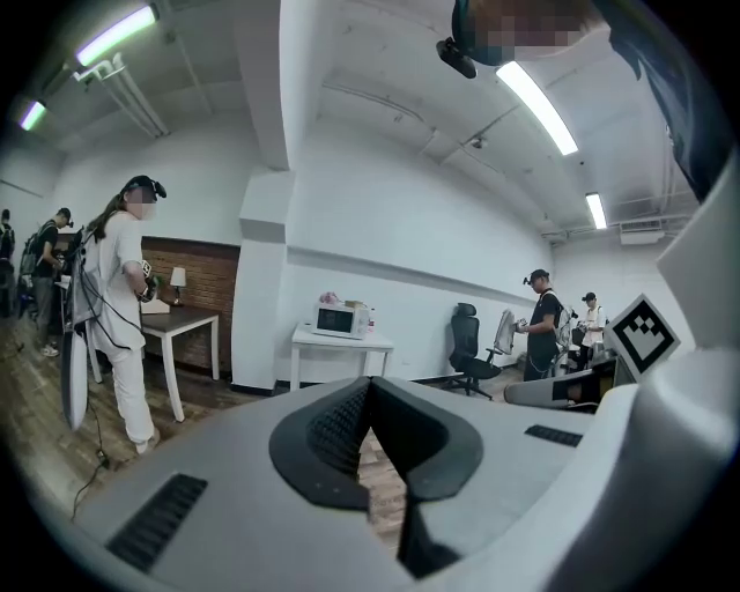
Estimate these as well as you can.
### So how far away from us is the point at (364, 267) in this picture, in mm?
Somewhere near 1896 mm.

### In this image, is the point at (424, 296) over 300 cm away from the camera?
no

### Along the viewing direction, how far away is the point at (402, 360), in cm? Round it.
About 207 cm from the camera.

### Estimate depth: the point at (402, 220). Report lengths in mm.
The camera is 1876 mm from the point at (402, 220).

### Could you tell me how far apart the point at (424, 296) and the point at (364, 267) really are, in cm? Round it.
The distance is about 85 cm.

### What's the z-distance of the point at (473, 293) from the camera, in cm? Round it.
The point at (473, 293) sits about 239 cm away.

